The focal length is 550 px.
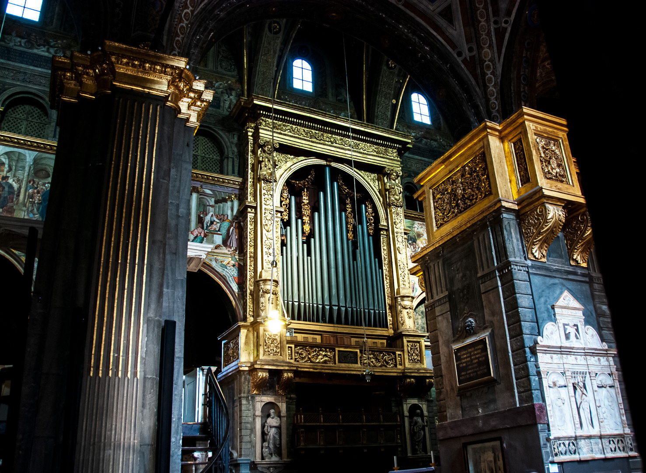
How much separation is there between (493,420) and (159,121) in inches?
224

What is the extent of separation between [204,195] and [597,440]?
31.2ft

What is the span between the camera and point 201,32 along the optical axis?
27.8ft

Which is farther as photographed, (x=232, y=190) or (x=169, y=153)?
(x=232, y=190)

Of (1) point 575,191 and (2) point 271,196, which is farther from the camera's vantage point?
(2) point 271,196

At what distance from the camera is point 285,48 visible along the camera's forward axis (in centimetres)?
1464

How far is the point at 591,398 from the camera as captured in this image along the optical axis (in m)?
6.99

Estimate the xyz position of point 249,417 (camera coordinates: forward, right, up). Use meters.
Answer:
(11.46, -1.53, -3.76)

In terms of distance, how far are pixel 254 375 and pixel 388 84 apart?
9.17 metres

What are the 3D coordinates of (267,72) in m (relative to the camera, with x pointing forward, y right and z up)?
(14.58, -1.49, 4.36)

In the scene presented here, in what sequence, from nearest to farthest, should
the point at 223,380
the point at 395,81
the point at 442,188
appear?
the point at 442,188 → the point at 223,380 → the point at 395,81

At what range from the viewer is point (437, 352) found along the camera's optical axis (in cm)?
847

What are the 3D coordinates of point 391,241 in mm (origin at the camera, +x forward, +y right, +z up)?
(14578, 1810, -145)

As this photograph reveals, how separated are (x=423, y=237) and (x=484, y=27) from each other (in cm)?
662

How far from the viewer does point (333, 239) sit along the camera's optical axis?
45.9 ft

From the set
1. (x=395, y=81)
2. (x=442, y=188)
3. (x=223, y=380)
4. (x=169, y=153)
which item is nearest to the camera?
(x=169, y=153)

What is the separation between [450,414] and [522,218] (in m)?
2.97

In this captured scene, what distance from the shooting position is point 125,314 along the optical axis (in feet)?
19.1

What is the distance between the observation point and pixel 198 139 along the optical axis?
46.5 feet

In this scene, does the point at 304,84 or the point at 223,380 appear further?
the point at 304,84

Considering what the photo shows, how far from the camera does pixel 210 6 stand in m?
8.59

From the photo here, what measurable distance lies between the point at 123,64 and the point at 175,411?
168 inches

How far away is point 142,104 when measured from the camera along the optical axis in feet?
22.5
